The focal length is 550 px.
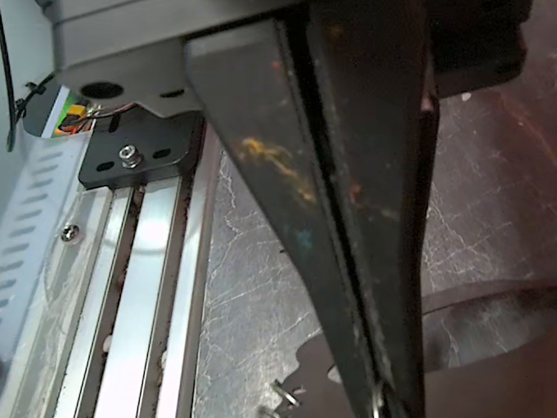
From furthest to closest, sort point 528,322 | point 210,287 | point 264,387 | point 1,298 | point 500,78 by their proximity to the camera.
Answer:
point 1,298, point 210,287, point 264,387, point 528,322, point 500,78

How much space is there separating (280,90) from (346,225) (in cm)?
2.6

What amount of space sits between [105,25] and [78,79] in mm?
12

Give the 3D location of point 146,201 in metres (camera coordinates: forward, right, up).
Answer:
(0.340, -0.071, 0.006)

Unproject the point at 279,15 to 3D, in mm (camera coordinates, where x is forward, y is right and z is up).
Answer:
(102, 1, 34)

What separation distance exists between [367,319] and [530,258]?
0.160m

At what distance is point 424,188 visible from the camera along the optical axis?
0.113m

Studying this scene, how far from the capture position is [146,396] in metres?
0.270

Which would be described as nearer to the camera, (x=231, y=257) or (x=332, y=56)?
(x=332, y=56)

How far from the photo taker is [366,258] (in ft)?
0.333

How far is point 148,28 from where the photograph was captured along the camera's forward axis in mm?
108

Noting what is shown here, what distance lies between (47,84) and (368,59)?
1.301 ft

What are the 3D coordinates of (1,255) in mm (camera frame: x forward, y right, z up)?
(350, -148, -22)

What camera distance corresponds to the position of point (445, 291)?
0.241 meters

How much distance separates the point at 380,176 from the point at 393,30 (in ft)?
0.081

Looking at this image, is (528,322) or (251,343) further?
(251,343)

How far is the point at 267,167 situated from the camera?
10.4 centimetres

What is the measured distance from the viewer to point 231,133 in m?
0.105

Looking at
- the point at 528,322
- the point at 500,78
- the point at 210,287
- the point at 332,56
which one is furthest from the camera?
the point at 210,287

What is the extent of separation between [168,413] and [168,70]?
0.180m

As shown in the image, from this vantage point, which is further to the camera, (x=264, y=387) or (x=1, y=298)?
(x=1, y=298)

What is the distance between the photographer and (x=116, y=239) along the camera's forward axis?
13.05 inches

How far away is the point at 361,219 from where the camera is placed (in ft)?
0.329
